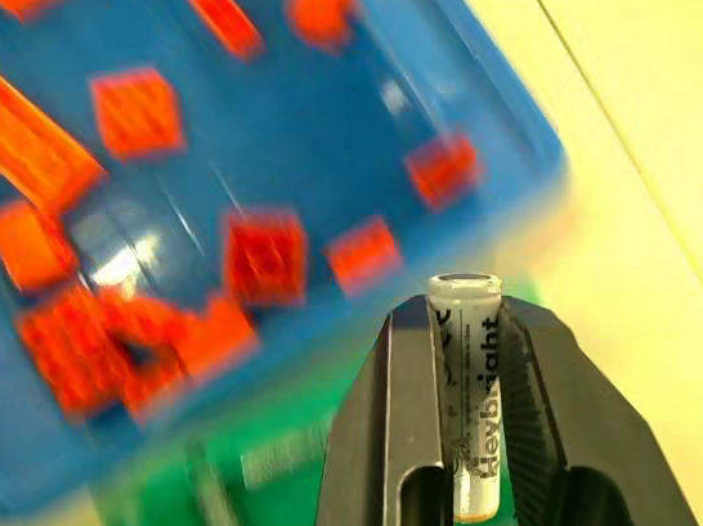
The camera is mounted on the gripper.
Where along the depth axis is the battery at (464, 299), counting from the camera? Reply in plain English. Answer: It's about 9.6 cm away.
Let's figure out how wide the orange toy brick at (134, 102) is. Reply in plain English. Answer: roughly 3.6 cm
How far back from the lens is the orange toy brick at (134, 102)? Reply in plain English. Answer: It's about 22.9 cm away.
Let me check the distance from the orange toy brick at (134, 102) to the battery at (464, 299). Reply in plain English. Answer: Somewhere around 20.3 cm.
